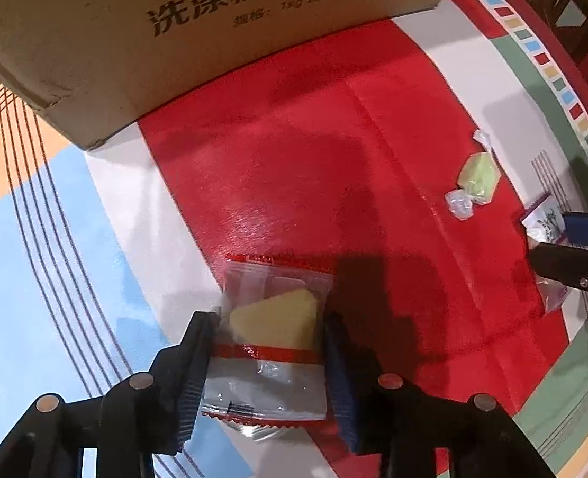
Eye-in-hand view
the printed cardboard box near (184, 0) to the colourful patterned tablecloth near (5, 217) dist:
138mm
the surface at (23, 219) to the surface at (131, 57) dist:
99mm
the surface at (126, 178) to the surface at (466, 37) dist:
222mm
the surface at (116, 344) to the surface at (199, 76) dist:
123mm
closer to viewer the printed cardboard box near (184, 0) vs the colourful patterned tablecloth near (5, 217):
the printed cardboard box
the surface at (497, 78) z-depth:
162mm
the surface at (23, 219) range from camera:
120mm
